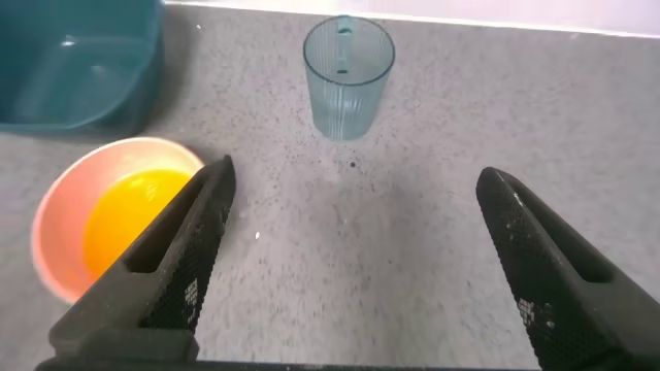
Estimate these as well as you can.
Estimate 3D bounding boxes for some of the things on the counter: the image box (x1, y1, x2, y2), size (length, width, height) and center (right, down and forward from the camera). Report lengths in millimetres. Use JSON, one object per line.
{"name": "pink bowl", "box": [31, 137, 203, 303], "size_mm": [149, 90, 74], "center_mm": [-195, 24, 315]}
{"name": "clear glass cup", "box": [303, 15, 395, 140], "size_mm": [84, 82, 107], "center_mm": [18, -104, 356]}

